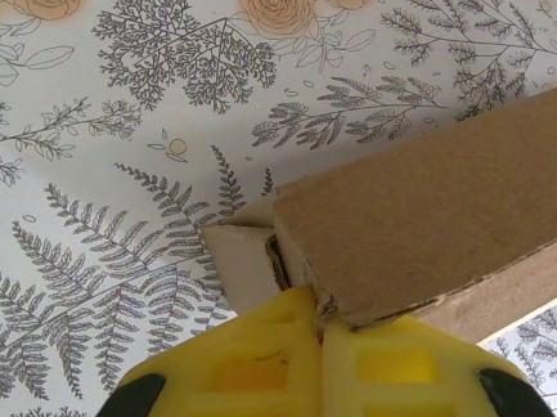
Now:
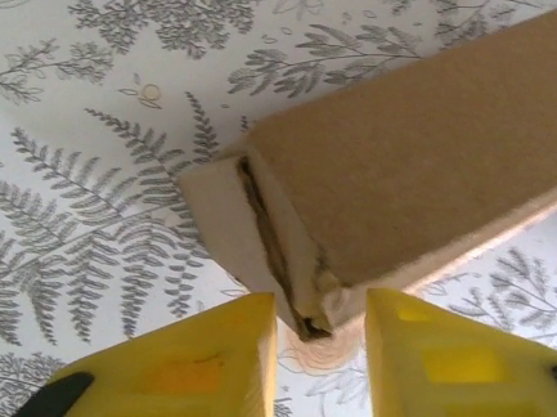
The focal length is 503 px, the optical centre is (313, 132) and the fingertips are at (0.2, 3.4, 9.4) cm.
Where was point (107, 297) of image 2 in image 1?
[133, 351]
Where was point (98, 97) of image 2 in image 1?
[127, 152]
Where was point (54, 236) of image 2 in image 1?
[83, 289]
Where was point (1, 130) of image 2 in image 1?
[36, 186]
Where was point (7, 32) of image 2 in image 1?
[42, 92]
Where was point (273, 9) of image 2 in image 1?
[295, 63]
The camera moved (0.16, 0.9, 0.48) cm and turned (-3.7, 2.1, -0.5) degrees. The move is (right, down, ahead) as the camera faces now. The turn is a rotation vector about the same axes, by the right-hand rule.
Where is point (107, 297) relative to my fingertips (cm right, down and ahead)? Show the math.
Same point in image 1: (133, 351)
Lens distortion: small
Corrected for the turn = (133, 351) rotated by (3.7, -2.1, 0.5) degrees = (115, 314)
Disparity in y = 314 - 297 = 17 px
Pixels from centre = 314 - 132 = 182 px
Depth = (focal length * move down - pixels from centre * move ahead) / disparity = (503 * 0.9 - 182 * 0.48) / 17 = (452.7 - 87.36) / 17 = 365.34 / 17 = 21.5 cm
Right of the camera ≈ -8.9 cm
Down from the camera ≈ 7.2 cm
From the fingertips = (right, down, depth) - fingertips = (-8.9, 7.2, 21.5) - (0.2, 3.4, 9.4) = (-9.1, 3.8, 12.1) cm
Is that point where the fingertips would close? no
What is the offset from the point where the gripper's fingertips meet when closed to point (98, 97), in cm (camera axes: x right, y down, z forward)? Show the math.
Same point in image 1: (127, 152)
Lens distortion: small
Corrected for the turn = (127, 152) rotated by (3.7, -2.1, 0.5) degrees = (106, 118)
Disparity in y = 118 - 97 = 21 px
Pixels from centre = 118 - 132 = -14 px
Depth = (focal length * move down - pixels from centre * move ahead) / disparity = (503 * 0.9 - (-14) * 0.48) / 21 = (452.7 - (-6.72)) / 21 = 459.42 / 21 = 21.9 cm
Right of the camera = (x - centre x) * depth / focal length = (98 - 313) * 21.9 / 503 = -9.4 cm
Down from the camera = (y - centre y) * depth / focal length = (97 - 132) * 21.9 / 503 = -1.5 cm
From the fingertips = (right, down, depth) - fingertips = (-9.4, -1.5, 21.9) - (0.2, 3.4, 9.4) = (-9.6, -4.9, 12.5) cm
Is that point where the fingertips would close? no
